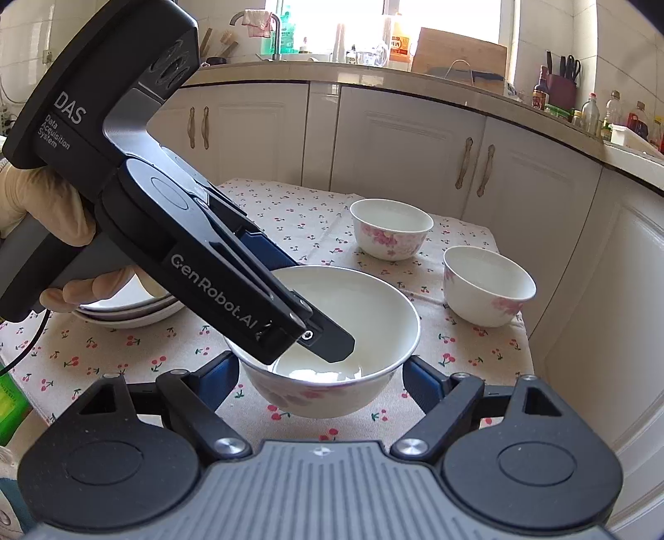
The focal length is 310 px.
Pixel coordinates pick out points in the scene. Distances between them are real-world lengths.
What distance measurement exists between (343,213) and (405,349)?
402 mm

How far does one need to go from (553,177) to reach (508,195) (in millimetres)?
147

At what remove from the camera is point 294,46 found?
1.078 metres

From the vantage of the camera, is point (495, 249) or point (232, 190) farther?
point (232, 190)

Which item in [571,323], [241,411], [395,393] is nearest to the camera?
[241,411]

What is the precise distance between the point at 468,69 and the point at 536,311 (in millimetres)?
878

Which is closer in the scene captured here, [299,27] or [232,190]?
[232,190]

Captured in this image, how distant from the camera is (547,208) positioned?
2.157 ft

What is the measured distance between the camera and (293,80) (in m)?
0.700

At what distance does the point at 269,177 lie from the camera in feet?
2.907

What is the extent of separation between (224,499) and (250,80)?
0.944 m

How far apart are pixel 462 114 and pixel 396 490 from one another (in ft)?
2.658

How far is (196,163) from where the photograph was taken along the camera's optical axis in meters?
0.928

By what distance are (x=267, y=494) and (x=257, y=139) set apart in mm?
931

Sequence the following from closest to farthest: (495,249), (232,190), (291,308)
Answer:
(291,308), (495,249), (232,190)

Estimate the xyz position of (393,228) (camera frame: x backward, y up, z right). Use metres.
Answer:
(-0.435, 0.083, 0.103)

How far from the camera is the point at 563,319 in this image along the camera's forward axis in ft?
2.249

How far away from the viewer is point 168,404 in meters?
0.074

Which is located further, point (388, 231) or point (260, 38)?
point (260, 38)

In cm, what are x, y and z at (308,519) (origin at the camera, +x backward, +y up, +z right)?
(-3.9, -3.7, -0.2)

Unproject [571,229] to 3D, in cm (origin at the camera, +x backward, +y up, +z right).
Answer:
(-65.4, 16.0, 70.3)

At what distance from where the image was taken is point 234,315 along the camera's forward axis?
9.1cm

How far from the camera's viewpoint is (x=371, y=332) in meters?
0.180
